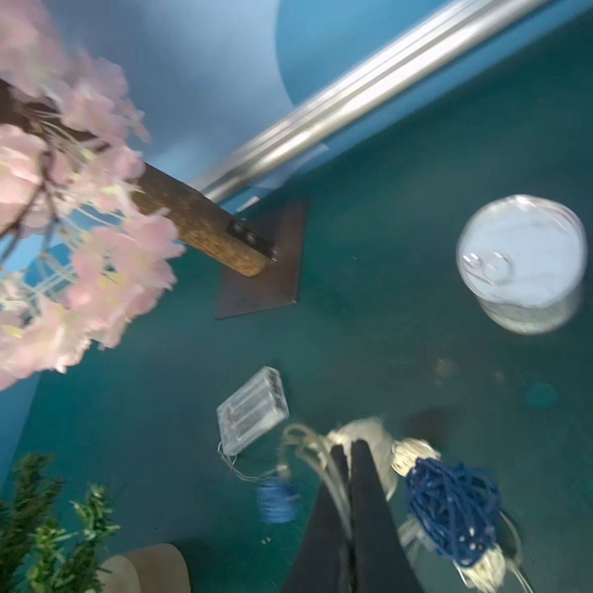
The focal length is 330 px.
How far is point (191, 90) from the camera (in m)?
0.394
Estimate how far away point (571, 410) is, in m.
0.224
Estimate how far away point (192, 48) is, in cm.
35.7
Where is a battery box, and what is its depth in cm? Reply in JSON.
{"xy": [251, 411], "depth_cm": 35.8}
